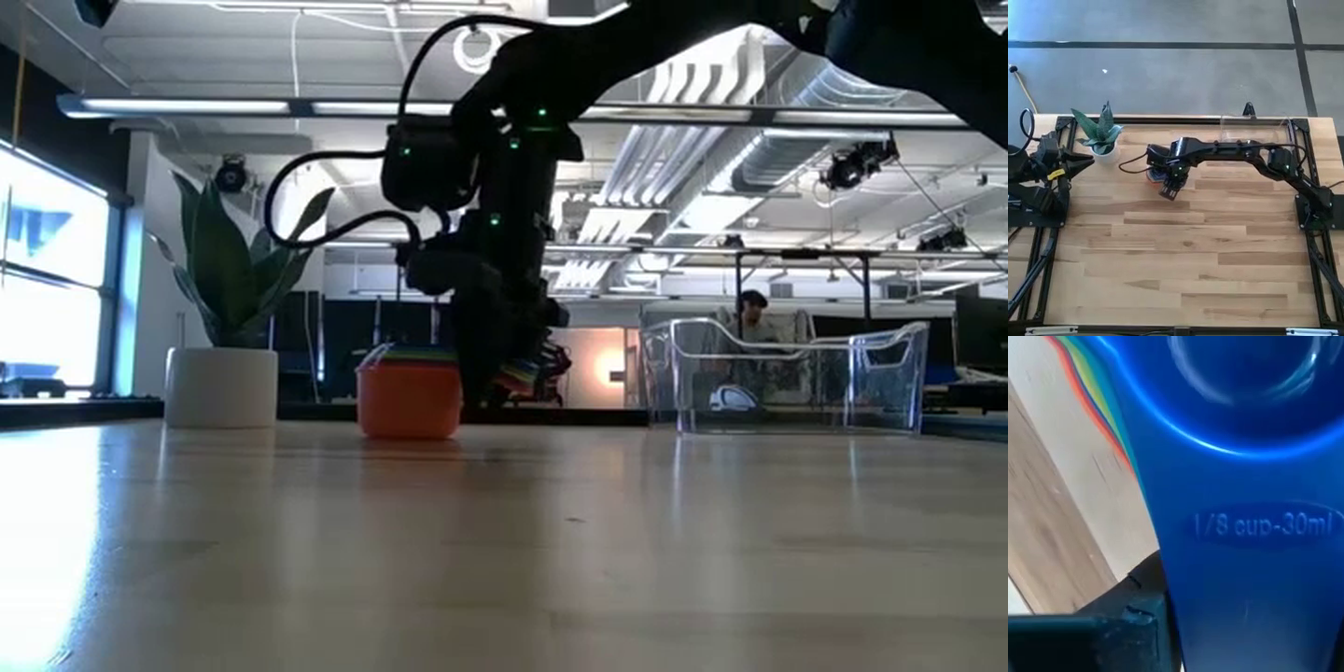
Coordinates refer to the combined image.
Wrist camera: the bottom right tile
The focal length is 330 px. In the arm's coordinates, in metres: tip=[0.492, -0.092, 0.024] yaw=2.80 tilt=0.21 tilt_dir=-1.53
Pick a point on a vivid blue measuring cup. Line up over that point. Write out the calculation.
Vivid blue measuring cup: at (1270, 428)
Where the gripper would land: (1241, 546)
Offset right in the image: about 0.004 m
Offset up in the image: about 0.037 m
Image right, in the arm's axes = (cos(yaw), sin(yaw)) = (cos(2.80), sin(2.80)) = (-0.942, 0.335)
Image up, in the arm's axes = (-sin(yaw), cos(yaw)) = (-0.335, -0.942)
Move = offset right * image right + offset up * image up = 0.004 * (-0.942, 0.335) + 0.037 * (-0.335, -0.942) = (-0.016, -0.034) m
New position = tip + move = (0.492, -0.092) + (-0.016, -0.034) = (0.476, -0.126) m
Distance to move = sqrt((-0.016)^2 + (-0.034)^2) = 0.038 m
Lined up to begin with (within 0.02 m)? 0.038 >= 0.02, so no
